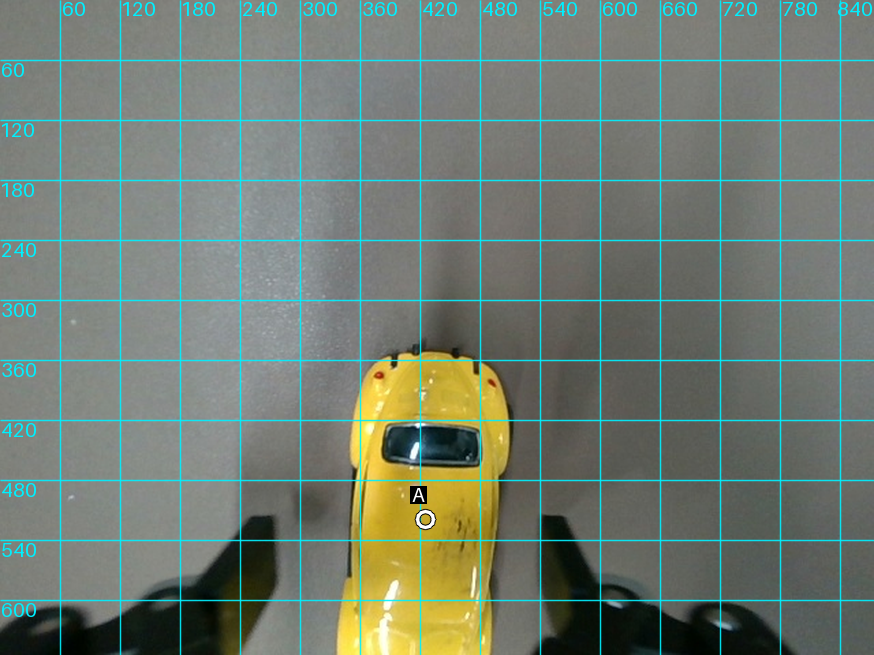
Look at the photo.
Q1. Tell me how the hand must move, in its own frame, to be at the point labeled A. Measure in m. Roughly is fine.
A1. right: 0.01m / up: 0.02m / back: 0.03m

